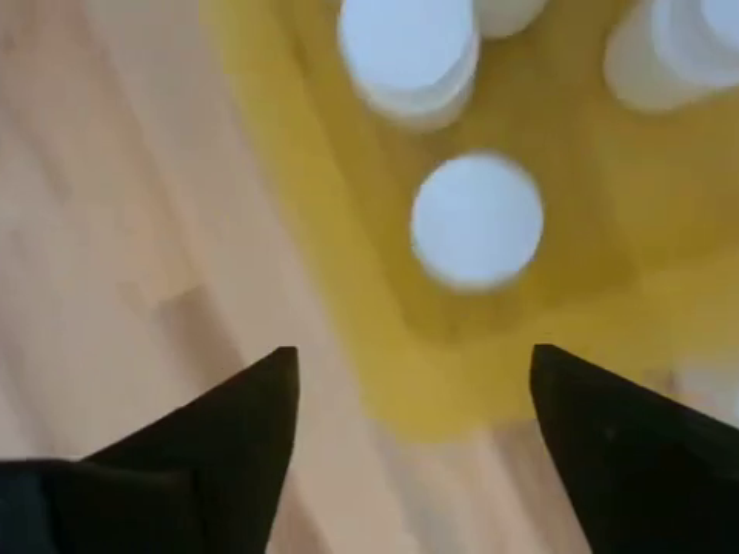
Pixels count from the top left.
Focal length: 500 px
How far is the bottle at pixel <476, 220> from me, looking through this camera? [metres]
The depth is 0.136 m.
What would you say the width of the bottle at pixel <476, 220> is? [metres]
0.035 m wide.
